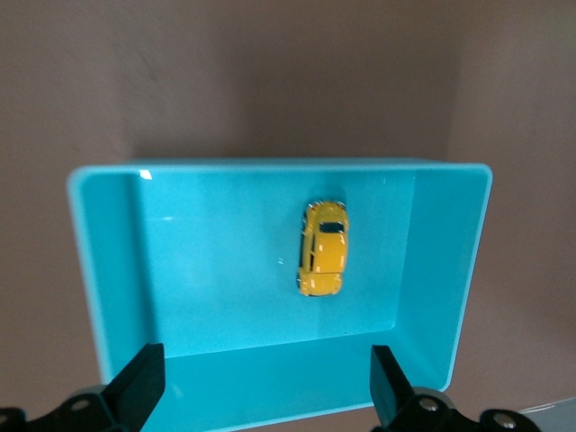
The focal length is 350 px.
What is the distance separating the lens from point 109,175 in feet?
0.84

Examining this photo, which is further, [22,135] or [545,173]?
[545,173]

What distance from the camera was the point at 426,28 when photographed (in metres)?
0.31

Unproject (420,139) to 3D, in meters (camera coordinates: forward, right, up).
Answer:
(0.346, 0.129, 0.080)

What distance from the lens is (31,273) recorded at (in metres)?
0.31

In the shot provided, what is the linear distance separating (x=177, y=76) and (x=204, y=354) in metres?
0.28

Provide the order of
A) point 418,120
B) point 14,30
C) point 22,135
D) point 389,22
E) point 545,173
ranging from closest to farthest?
point 14,30
point 22,135
point 389,22
point 418,120
point 545,173

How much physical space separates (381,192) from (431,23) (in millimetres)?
158

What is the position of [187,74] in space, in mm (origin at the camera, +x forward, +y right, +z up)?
(284, -84, 119)

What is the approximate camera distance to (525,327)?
47.1 centimetres

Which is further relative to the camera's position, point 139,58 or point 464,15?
point 464,15

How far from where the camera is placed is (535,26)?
1.084 feet

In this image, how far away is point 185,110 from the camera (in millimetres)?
292

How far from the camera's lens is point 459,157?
14.23 inches

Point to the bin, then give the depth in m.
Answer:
[108, 269], 0.255 m

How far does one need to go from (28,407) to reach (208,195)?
0.945 ft

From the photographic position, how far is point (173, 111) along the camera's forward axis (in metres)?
0.29

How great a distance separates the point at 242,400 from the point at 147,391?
0.711ft
